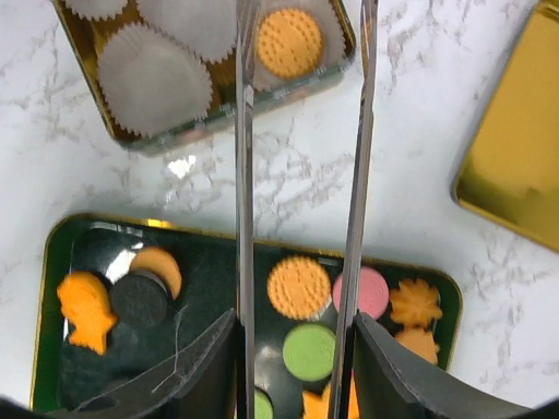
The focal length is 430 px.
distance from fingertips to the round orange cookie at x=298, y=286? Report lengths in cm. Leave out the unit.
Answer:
17.9
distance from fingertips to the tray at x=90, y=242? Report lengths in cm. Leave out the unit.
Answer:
24.1
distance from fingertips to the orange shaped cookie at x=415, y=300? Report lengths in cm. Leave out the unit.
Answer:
20.9
